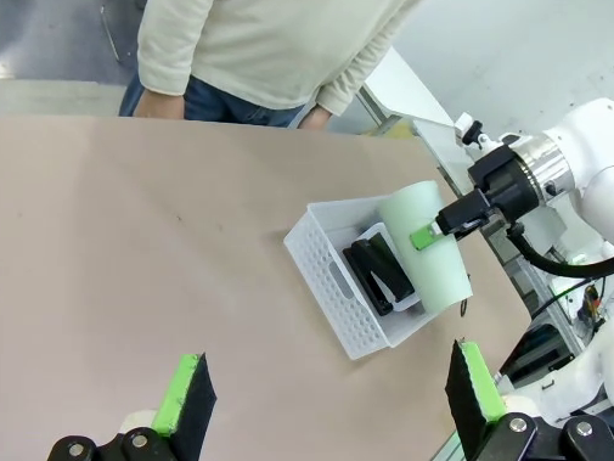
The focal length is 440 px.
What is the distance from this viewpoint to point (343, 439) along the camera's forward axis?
1.584ft

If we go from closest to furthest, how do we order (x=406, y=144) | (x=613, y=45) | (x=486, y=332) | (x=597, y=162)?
(x=597, y=162) < (x=486, y=332) < (x=406, y=144) < (x=613, y=45)

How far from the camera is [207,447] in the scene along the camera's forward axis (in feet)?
1.245

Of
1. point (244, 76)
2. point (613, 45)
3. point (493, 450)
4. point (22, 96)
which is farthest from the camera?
point (613, 45)

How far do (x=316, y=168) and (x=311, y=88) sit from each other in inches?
6.47

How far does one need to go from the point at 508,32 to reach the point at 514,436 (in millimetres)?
3257

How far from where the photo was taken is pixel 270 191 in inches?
26.12

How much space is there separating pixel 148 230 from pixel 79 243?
0.289 ft

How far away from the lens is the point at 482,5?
2376 millimetres

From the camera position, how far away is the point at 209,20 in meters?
0.615

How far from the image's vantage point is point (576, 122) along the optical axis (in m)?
0.473

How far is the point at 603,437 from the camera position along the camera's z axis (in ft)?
0.260

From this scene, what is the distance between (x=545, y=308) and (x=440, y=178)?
3.846 ft

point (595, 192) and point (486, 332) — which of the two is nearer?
point (595, 192)

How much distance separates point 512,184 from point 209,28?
1.618 feet

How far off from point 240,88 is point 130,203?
1.083ft

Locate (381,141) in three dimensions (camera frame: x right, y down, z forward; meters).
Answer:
(0.181, -0.215, 1.046)

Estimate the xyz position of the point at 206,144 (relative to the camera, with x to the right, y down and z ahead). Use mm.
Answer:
(-149, -127, 631)

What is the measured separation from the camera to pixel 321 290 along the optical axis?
1.910ft

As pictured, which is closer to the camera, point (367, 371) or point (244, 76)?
point (367, 371)

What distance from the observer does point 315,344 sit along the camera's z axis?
0.547 m

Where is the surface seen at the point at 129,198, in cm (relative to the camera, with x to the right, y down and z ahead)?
(-20.8, -3.7, 48.8)

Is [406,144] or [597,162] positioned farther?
[406,144]
